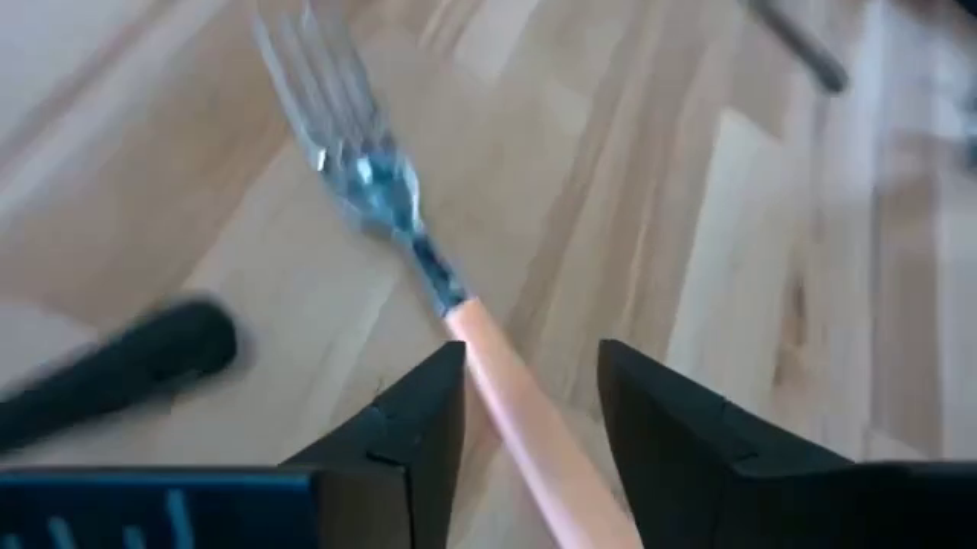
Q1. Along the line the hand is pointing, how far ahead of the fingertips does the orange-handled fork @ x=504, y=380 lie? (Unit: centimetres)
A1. 1.6 centimetres

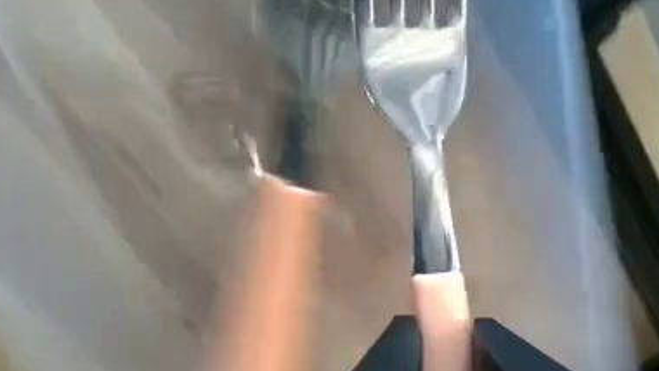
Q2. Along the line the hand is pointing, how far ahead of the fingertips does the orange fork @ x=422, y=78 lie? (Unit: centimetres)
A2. 2.3 centimetres

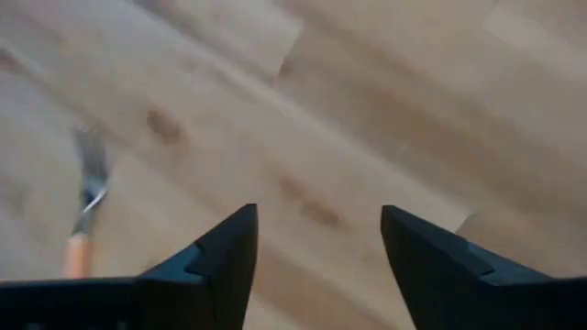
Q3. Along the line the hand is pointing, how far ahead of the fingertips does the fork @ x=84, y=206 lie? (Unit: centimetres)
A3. 12.2 centimetres

